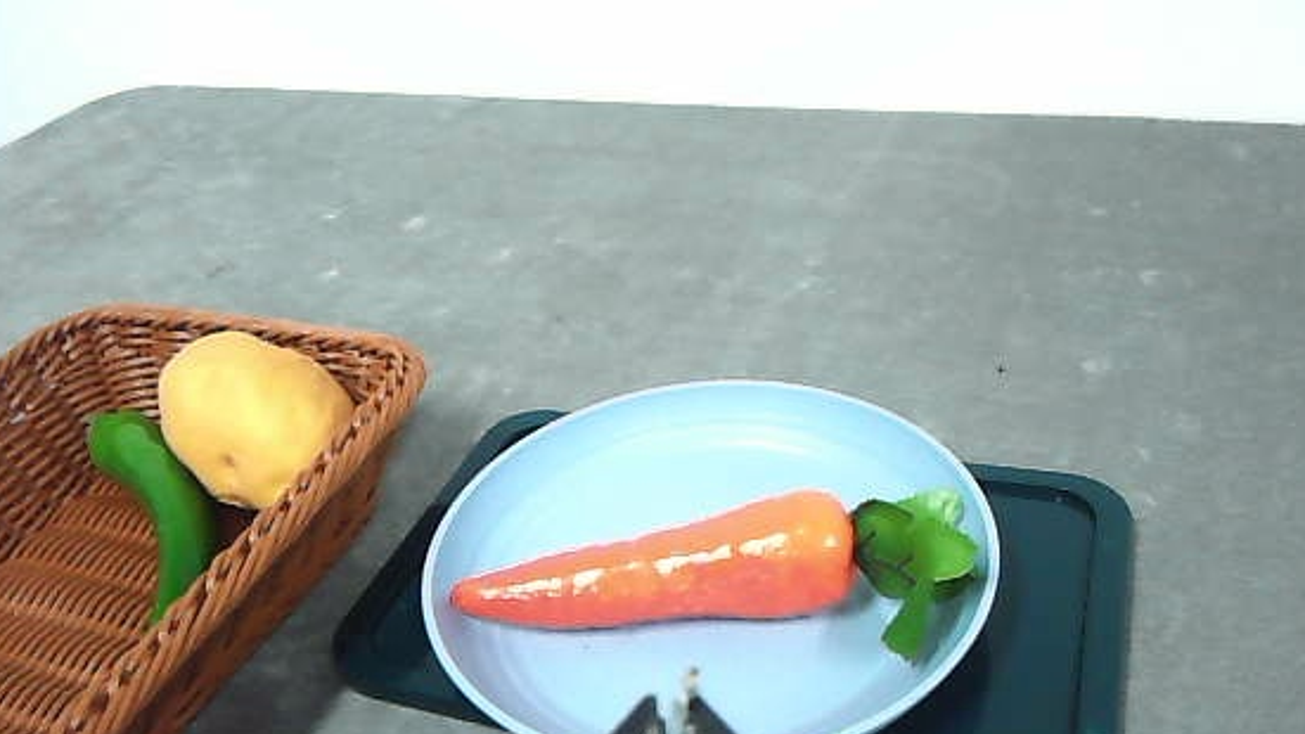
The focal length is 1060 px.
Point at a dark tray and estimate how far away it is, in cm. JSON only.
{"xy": [1031, 711], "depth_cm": 33.1}
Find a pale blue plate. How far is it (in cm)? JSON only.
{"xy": [676, 460], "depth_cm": 42.7}
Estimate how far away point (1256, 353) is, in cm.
46.2
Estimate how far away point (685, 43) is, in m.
0.718
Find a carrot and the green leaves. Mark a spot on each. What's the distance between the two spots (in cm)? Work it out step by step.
Carrot: at (688, 564), depth: about 35.1 cm
Green leaves: at (917, 552), depth: about 32.9 cm
Difference across the image: about 7.1 cm
Depth difference = 35.1 - 32.9 = 2.2 cm
Straight-line distance = sqrt(difference across the image^2 + depth difference^2) = sqrt(7.1^2 + 2.2^2) = 7.4 cm
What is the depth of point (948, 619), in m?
0.334
